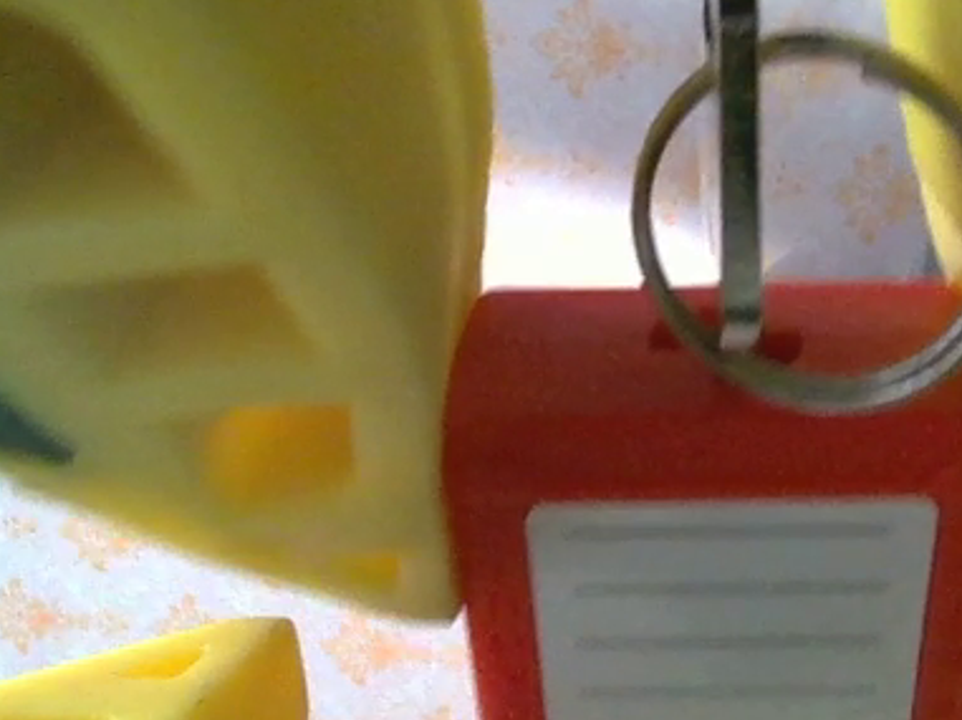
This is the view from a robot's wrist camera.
**How does the arm need to move the fingertips, in the gripper frame, to reach the key located at x=736, y=170?
(a) right: 0.007 metres / up: 0.052 metres / back: 0.010 metres
(b) right: 0.007 metres / down: 0.052 metres / back: 0.010 metres**
a

**How do I reposition the tool tip sideways and up or down so it's aimed at the padlock located at x=730, y=574?
(a) right: 0.007 metres / down: 0.028 metres
(b) right: 0.007 metres / up: 0.028 metres**
b

**depth from camera for the padlock located at x=730, y=574
(a) 0.063 metres
(b) 0.044 metres
(c) 0.030 metres**
a

